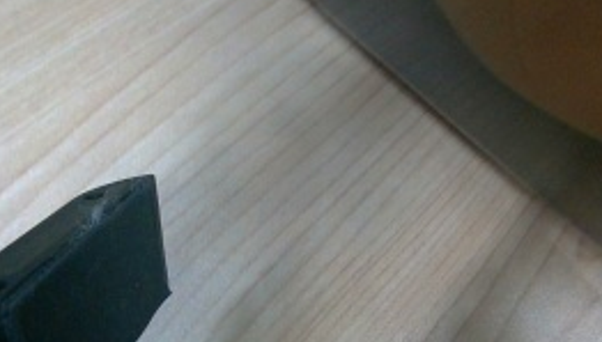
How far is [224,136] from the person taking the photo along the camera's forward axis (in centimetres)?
14.1

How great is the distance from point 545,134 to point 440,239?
0.040m

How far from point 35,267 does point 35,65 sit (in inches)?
4.20

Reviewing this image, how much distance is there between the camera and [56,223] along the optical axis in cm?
7.6

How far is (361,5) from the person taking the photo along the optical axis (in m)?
0.141

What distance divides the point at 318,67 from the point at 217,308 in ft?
0.246

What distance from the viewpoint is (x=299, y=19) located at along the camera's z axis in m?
0.159

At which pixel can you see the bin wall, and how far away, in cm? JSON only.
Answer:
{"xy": [467, 122], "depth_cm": 13.6}

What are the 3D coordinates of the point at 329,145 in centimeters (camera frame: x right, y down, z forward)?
(0.8, -0.7, 14.0)

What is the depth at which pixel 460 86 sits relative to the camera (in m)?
0.129

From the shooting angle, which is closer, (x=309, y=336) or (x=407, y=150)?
(x=309, y=336)

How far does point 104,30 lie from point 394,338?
0.122 metres

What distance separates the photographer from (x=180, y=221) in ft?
0.431

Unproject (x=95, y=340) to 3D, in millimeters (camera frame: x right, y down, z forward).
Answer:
(-29, 24, 74)

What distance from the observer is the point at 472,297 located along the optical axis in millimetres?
121

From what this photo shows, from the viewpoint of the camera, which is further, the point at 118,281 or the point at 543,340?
the point at 543,340

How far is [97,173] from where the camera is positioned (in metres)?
0.138
